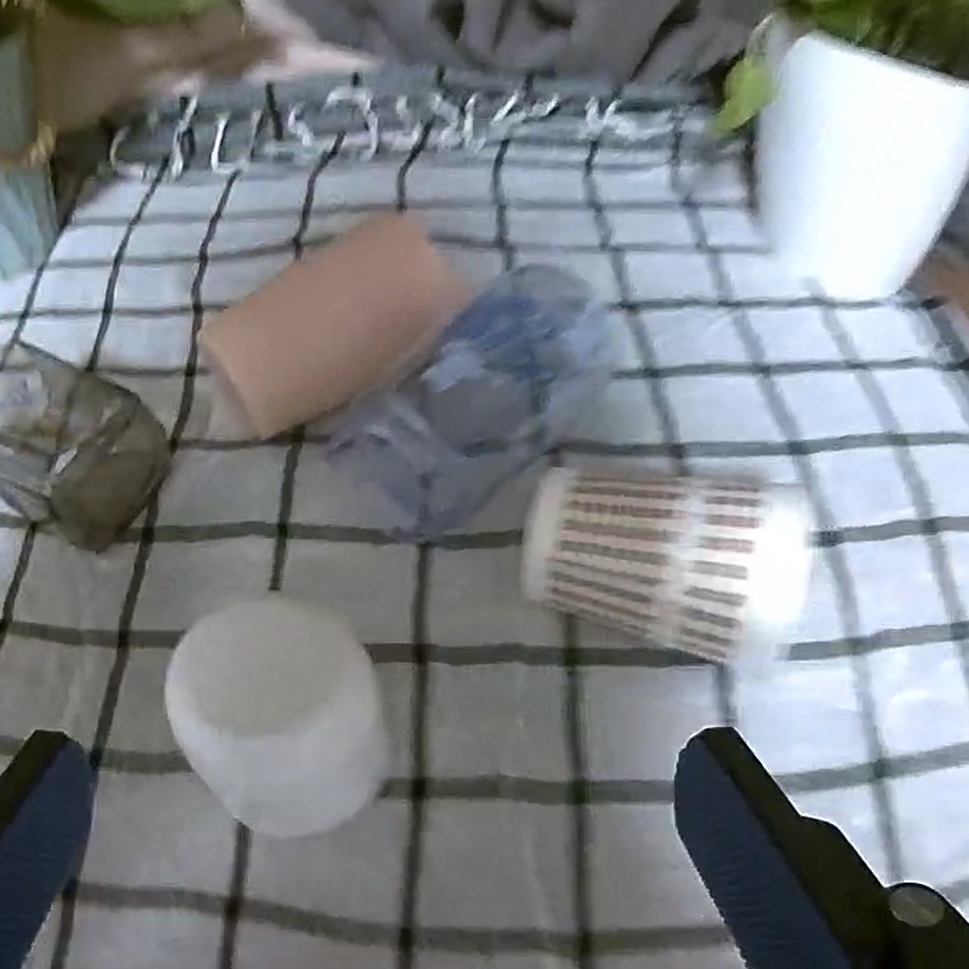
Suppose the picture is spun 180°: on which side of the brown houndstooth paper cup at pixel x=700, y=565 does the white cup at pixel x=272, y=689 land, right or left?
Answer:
right
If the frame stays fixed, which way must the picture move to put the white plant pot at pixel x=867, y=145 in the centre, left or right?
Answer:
left
